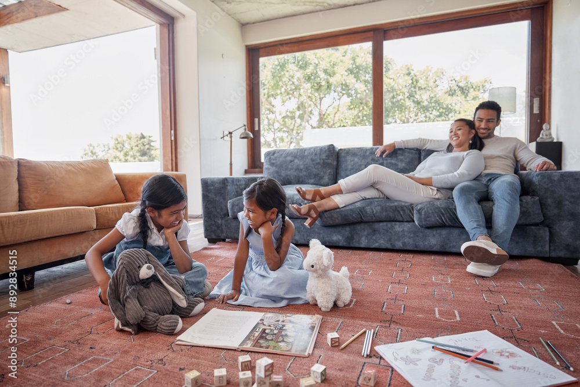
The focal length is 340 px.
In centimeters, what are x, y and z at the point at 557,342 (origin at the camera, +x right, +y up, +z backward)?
(82, -45, -105)

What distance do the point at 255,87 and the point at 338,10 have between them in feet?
4.79

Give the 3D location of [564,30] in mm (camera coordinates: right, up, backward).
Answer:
(2505, 1486, -3137)

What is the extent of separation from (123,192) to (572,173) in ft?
10.1

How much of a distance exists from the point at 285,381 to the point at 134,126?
4.55m

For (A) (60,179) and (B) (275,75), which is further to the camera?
(B) (275,75)

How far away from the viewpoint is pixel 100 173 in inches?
103

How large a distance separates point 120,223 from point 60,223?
29.7 inches

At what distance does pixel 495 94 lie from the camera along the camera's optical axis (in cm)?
371

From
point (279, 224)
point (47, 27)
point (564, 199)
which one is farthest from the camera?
point (47, 27)

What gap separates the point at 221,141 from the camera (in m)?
4.36

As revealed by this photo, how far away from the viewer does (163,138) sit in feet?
13.4

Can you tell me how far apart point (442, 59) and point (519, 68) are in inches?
30.6

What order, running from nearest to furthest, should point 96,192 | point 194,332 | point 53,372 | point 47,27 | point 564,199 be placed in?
point 53,372
point 194,332
point 564,199
point 96,192
point 47,27

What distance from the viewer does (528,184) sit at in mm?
2170

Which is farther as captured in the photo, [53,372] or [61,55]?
[61,55]

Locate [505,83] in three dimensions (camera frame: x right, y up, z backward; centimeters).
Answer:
(234, 119, -373)

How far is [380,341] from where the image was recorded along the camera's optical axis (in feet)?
3.50

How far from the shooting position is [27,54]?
464 centimetres

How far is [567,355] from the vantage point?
3.19ft

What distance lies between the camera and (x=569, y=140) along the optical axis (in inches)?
120

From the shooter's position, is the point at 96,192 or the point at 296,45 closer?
the point at 96,192

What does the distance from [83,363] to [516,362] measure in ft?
3.87
